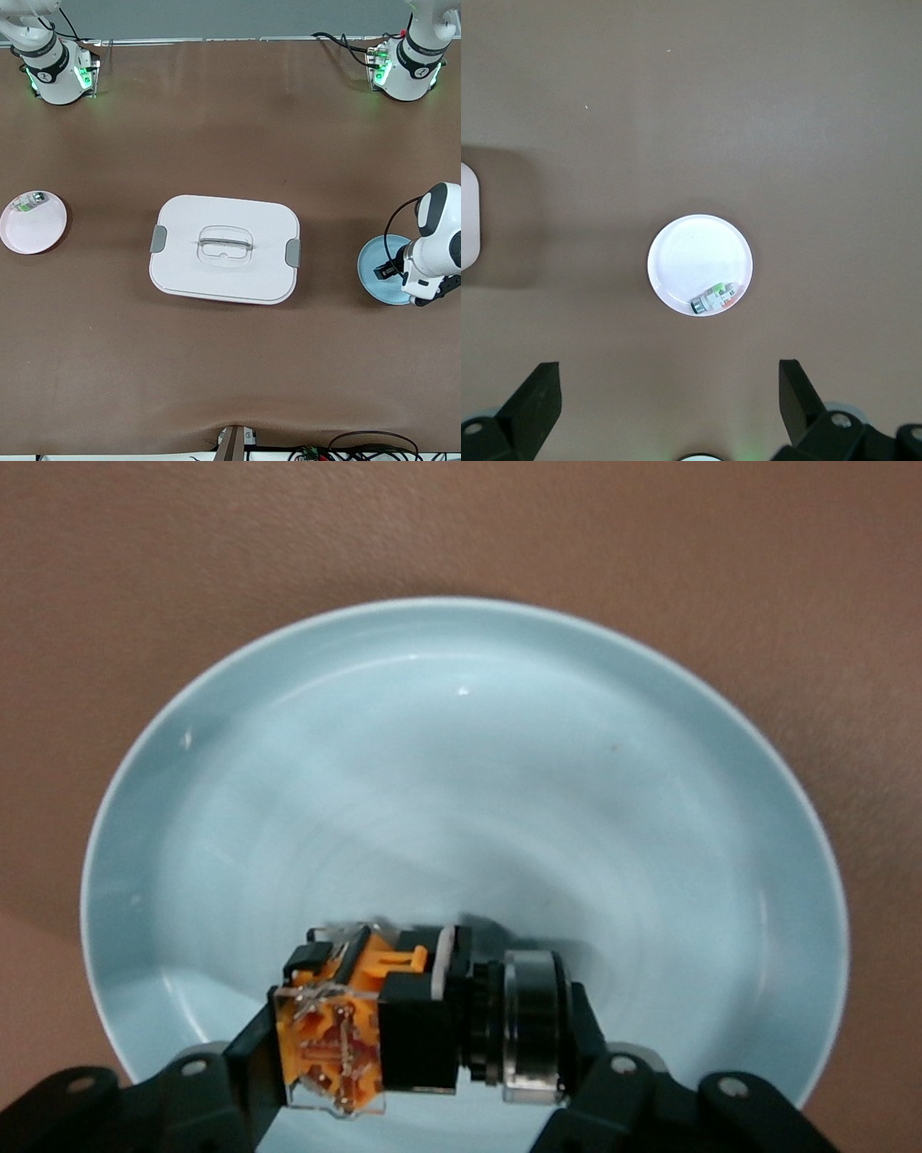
Prompt: Length of the straight line joining the orange switch at column 348, row 1031 and pixel column 605, row 517?
Response: 5.0 in

Prompt: Report the depth value at the orange switch at column 348, row 1031.
Response: 4.8 in

Prompt: How far away from the viewer does pixel column 80, row 1027 sit?
Response: 7.0 in

